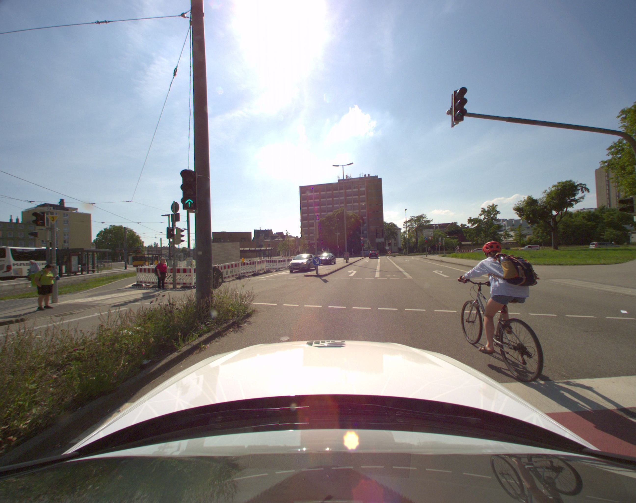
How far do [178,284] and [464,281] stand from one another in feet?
44.8

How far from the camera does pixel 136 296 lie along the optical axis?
10.1 meters

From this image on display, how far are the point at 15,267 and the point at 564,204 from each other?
67.1 meters

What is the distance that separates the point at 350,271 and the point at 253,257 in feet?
121

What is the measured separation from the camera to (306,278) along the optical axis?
45.5 feet

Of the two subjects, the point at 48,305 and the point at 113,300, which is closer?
the point at 48,305

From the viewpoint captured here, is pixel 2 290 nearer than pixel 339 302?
No

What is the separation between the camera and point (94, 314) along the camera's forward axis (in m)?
6.85

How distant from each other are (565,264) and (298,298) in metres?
19.5

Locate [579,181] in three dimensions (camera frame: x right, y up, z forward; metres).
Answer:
(38.62, 10.13, 35.77)

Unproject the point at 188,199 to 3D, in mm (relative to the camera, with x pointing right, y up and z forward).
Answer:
(-2835, 1051, 5026)

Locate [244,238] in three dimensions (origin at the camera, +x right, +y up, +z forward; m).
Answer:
(-19.51, 2.92, 59.50)

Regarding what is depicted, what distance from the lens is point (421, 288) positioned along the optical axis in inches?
374

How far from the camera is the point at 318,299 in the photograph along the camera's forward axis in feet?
25.5

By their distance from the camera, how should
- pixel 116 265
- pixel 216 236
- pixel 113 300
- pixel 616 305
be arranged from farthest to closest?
pixel 116 265, pixel 216 236, pixel 113 300, pixel 616 305

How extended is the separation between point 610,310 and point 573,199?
44763mm

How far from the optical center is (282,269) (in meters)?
23.6

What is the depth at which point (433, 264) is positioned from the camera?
2415cm

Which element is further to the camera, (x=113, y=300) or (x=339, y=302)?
(x=113, y=300)

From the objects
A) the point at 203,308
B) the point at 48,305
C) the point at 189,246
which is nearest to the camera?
the point at 203,308

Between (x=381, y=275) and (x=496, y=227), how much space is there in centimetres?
7853

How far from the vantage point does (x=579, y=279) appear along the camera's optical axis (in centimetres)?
1074

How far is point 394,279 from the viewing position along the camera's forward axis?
12.8 m
